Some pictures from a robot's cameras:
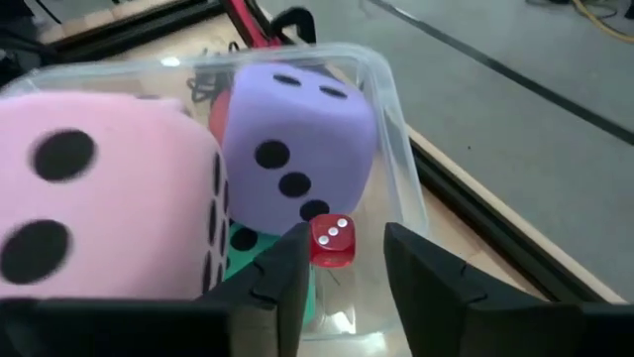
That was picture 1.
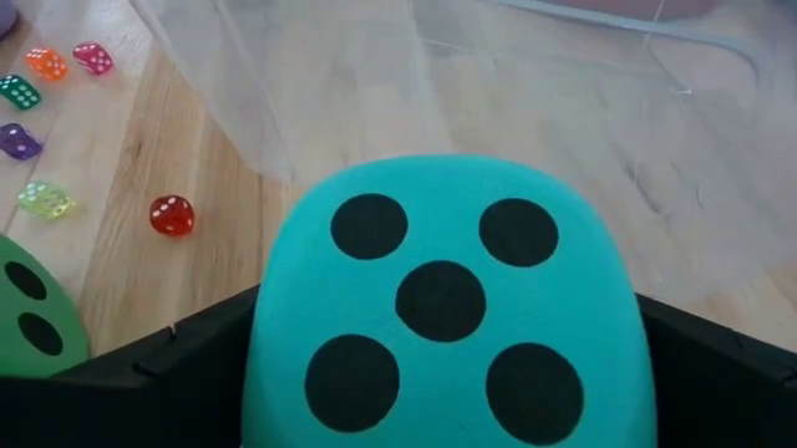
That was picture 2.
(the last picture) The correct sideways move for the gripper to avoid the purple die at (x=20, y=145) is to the right.
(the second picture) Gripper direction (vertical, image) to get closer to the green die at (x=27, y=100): up.
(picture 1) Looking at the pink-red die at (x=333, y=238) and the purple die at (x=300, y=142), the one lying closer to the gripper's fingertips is the pink-red die.
